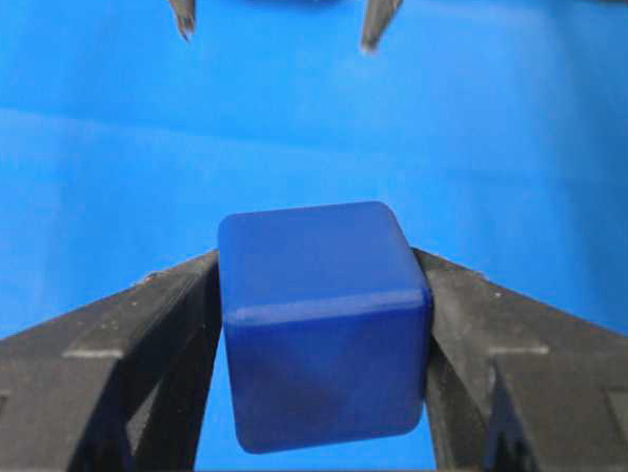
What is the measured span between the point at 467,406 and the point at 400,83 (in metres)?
0.502

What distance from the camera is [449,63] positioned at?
2.034ft

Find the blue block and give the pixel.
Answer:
(323, 326)

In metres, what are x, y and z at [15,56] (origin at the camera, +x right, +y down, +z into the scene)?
(-0.238, -0.143, 0.548)

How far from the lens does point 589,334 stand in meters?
0.100

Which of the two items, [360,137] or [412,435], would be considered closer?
[412,435]

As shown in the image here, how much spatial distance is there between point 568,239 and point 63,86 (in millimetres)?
410

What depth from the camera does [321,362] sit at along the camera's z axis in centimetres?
11.3

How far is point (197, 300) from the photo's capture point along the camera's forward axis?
133mm

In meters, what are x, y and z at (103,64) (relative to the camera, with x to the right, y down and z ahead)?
(-0.170, -0.138, 0.557)

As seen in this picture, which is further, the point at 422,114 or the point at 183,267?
the point at 422,114

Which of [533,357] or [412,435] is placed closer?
[533,357]

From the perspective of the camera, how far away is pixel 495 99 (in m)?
0.603

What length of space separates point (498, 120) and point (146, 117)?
0.293 m

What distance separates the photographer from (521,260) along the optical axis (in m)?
0.509

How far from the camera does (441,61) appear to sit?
62.0cm

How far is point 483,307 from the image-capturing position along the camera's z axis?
11.3 centimetres

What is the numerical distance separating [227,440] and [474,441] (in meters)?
0.306
